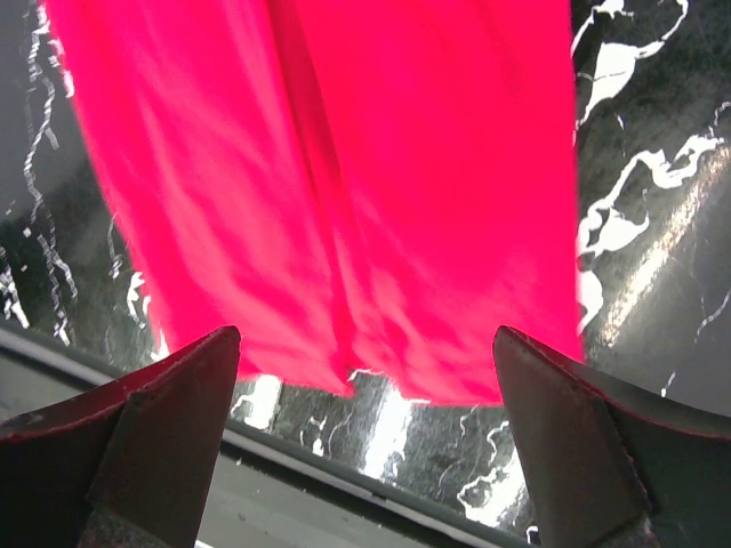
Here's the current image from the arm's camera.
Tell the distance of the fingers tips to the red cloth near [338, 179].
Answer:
Estimated at 79 millimeters.
